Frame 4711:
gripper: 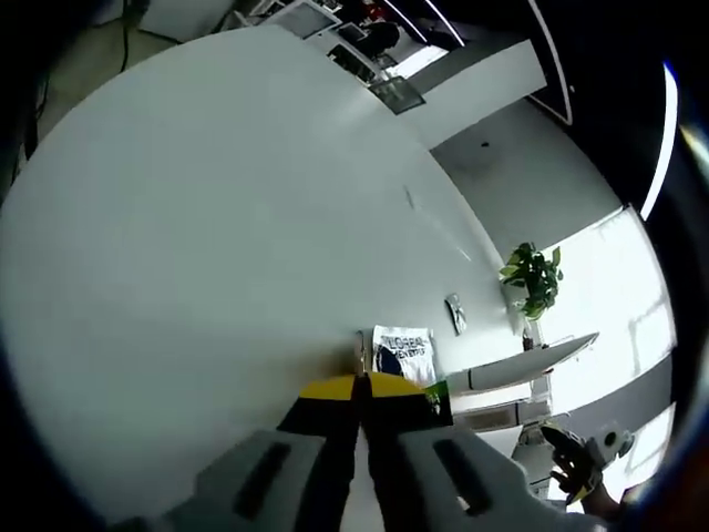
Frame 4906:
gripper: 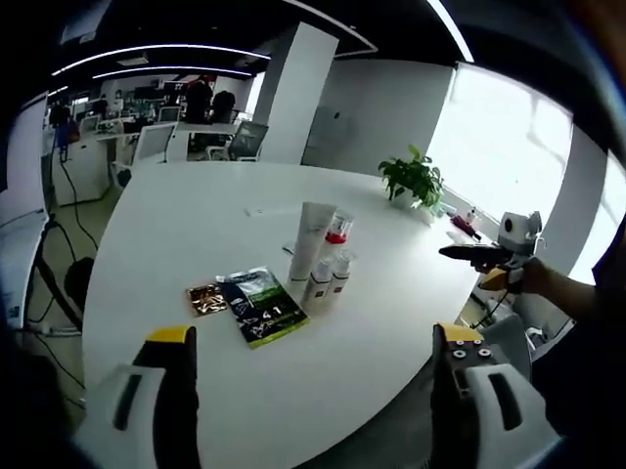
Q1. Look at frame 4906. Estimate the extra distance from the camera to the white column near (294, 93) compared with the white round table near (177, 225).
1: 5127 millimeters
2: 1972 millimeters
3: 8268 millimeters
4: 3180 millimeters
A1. 2

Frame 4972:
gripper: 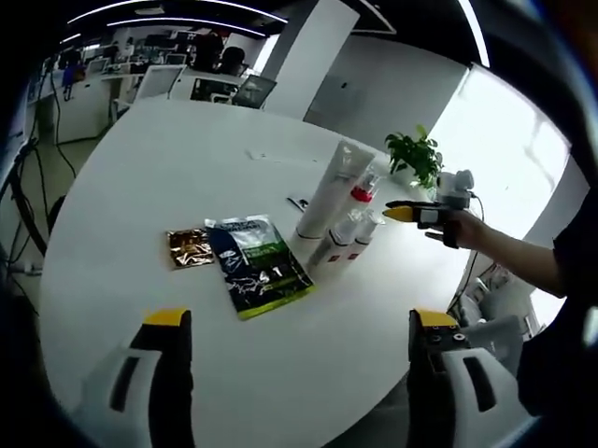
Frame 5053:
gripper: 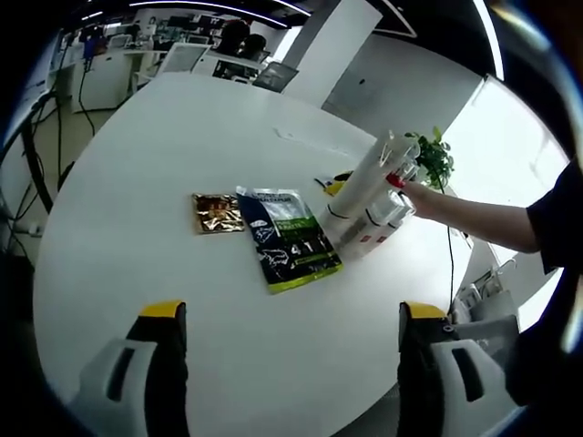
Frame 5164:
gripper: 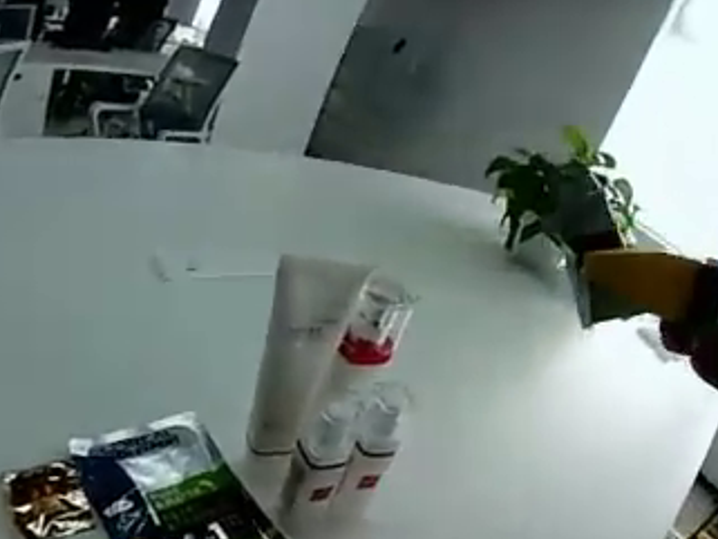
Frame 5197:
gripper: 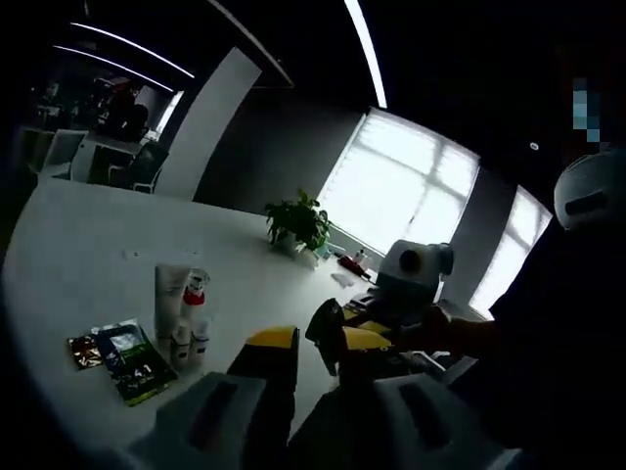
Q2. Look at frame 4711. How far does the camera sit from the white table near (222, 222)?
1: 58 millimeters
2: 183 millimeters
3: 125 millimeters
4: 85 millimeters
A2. 3

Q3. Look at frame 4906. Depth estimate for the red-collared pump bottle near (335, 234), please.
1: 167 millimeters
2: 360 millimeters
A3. 2

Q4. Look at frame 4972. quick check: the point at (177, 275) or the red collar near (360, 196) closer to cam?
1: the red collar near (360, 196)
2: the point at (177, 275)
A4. 2

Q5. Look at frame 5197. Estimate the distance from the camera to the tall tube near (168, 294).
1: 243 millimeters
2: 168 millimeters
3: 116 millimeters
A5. 1

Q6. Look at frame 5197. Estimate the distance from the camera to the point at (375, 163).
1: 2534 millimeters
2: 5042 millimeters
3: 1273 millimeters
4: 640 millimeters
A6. 1

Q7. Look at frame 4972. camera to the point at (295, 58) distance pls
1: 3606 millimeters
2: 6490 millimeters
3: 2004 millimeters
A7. 3

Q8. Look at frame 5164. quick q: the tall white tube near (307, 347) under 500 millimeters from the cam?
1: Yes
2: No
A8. 1

